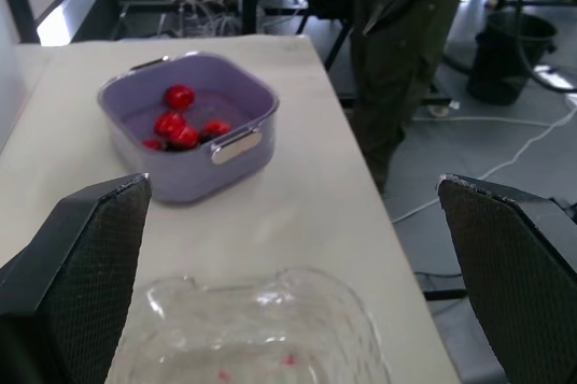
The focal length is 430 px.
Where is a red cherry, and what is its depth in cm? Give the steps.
Pixel: (178, 96)
Edges: (165, 97), (194, 97)
Size in the image = 194 - 165 = 29 px
Real size ≈ 3.2 cm
Distance = focal length * real size / size in the image = 430 * 3.2 / 29 = 47.4 cm
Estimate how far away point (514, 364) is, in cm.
7.2
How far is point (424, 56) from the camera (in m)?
1.011
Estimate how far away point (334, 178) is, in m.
0.441
